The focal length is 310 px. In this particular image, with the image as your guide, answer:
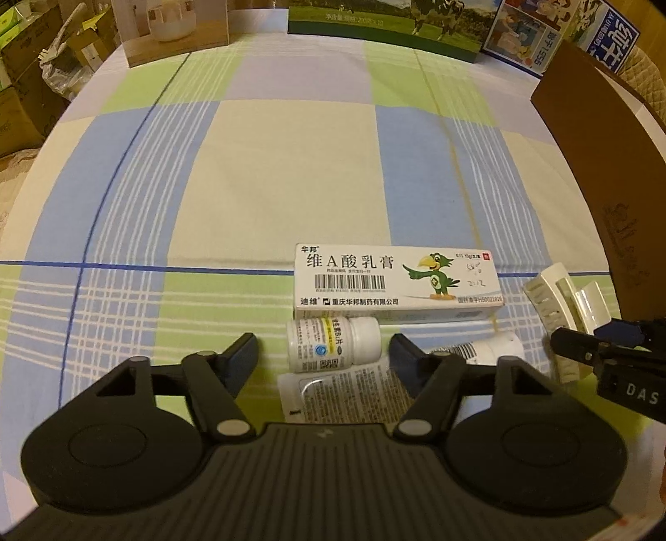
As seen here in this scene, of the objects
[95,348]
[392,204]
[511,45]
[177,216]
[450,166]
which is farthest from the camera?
[511,45]

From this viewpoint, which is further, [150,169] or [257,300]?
[150,169]

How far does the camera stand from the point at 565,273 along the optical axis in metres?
0.18

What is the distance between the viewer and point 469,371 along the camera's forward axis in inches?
3.49

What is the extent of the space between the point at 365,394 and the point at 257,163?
175mm

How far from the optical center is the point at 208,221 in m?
0.20

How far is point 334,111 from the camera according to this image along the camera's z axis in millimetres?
255

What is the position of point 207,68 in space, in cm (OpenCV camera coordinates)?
(-12.9, -21.5, 27.5)

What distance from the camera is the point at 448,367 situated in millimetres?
89

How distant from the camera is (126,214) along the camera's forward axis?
0.631 feet

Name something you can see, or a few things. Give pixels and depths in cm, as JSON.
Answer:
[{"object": "small white pill bottle", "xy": [333, 343], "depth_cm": 14.8}, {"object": "white ointment box", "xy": [397, 283], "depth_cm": 16.6}]

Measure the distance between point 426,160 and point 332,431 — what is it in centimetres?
23.3

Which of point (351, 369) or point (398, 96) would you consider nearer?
point (351, 369)

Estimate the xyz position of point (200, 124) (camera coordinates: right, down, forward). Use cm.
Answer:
(-10.8, -12.1, 23.5)

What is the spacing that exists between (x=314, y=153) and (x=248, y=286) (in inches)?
4.57

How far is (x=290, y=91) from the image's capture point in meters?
0.26

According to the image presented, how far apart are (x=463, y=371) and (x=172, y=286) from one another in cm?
16.5

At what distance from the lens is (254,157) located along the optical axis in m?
0.22
